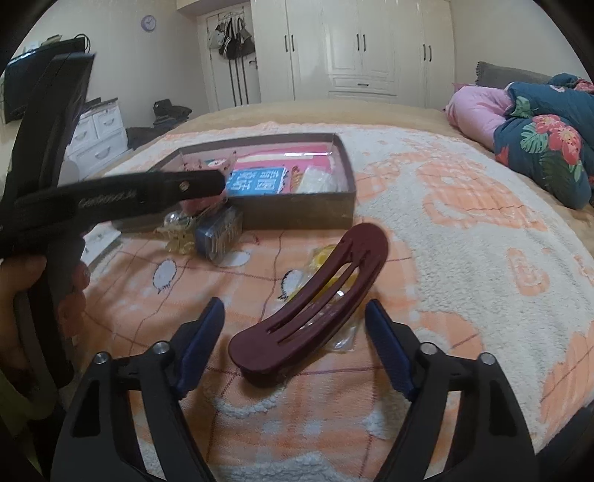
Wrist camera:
The scene depth at the surface at 423,219 is 20.5 cm.
Of the surface at 411,287 and the surface at 321,113, the shallower in depth is the surface at 411,287.
Between the surface at 145,82 and the surface at 273,276, the one closer to the camera is the surface at 273,276.
The estimated depth of the surface at 338,270 from the camera is 13.4 cm.
The 3D distance between the surface at 411,287 and the surface at 321,113 comes to 87.0 cm.
Relative to the camera, the surface at 225,329 sits at a depth of 13.0 cm.
